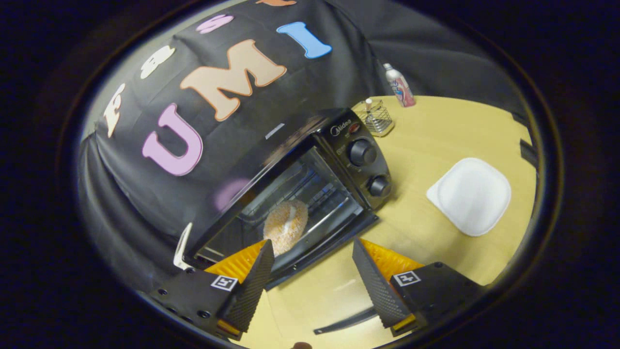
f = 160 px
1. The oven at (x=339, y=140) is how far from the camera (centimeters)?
16
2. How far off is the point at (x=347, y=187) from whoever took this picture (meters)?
0.20
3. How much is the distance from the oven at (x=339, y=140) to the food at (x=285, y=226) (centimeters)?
13
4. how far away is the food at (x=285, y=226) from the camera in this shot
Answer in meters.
0.19
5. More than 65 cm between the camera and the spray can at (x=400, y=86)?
no
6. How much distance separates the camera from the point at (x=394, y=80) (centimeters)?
33
